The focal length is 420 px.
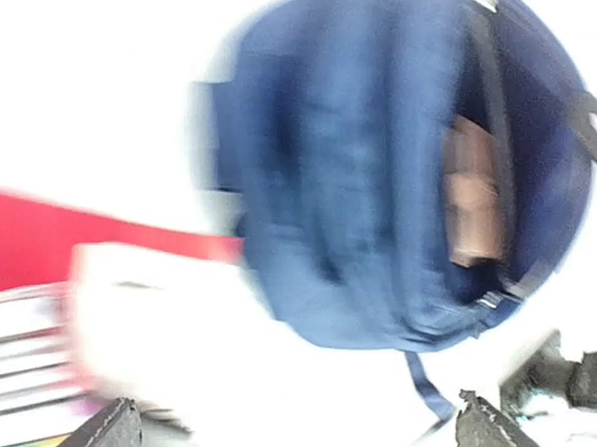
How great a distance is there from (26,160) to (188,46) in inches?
5.41

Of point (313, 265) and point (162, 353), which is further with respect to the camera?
point (313, 265)

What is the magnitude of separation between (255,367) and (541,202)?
23.0 centimetres

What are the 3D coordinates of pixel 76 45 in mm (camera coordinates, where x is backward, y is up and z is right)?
(-232, 115, -146)

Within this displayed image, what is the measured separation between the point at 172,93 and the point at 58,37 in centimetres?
8.9

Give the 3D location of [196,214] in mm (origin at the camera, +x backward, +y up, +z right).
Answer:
(-279, 6, -69)

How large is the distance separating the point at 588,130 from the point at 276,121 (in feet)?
0.594

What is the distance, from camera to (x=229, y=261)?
7.20 inches

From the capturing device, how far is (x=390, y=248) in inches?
8.96

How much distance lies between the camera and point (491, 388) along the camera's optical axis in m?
0.475

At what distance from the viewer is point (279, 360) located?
0.311m

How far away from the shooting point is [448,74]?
21.4 cm

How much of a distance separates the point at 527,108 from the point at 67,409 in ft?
0.932

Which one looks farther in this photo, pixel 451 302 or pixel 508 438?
pixel 451 302

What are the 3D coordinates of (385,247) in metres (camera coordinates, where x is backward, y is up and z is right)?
(-0.227, -0.013, 0.048)

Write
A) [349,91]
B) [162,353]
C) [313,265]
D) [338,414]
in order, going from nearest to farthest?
[162,353] < [349,91] < [313,265] < [338,414]

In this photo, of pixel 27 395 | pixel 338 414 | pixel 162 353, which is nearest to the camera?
pixel 27 395

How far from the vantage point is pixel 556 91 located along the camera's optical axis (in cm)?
21.0

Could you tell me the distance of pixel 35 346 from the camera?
11.2 centimetres

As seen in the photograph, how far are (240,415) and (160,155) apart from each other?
7.69 inches

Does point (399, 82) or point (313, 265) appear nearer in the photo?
point (399, 82)

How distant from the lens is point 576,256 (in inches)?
23.82

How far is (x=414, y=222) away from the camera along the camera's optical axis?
0.219 meters
